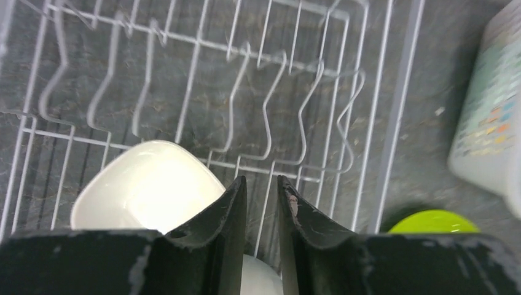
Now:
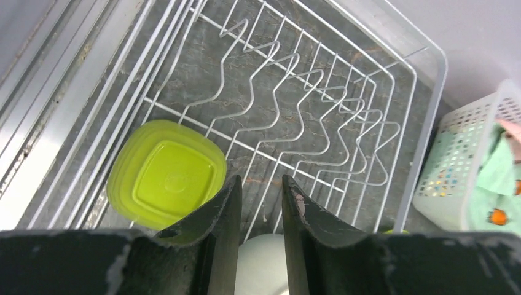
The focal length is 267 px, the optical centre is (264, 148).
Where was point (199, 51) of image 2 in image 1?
[83, 58]
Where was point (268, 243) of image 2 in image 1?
hidden
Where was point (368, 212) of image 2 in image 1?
[373, 195]
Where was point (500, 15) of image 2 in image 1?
out of view
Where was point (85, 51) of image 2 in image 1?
out of view
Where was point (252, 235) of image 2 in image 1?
hidden
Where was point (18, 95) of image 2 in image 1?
out of view
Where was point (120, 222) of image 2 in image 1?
hidden
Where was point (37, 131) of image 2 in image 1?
out of view
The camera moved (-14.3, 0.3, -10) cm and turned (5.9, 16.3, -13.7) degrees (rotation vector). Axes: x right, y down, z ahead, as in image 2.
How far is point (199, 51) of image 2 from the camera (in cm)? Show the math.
Match in image 1: (83, 58)
Lens distortion: small
Corrected for the turn = (83, 58) rotated by (-5.9, -16.3, 13.7) degrees = (-12, 9)
Shift in x = -12 - 199 = -211 px
Pixels from centre = -12 - 264 = -276 px
Depth = (focal length · move right - pixels from centre · move ahead) / shift = (267 · (-14.3) - (-276) · (-10)) / (-211) = (-3818.1 - 2760) / (-211) = -6578.1 / (-211) = 31.2 cm
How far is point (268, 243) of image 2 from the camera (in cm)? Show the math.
Match in image 1: hidden, so can't triangulate
Estimated depth ≈ 28.2 cm
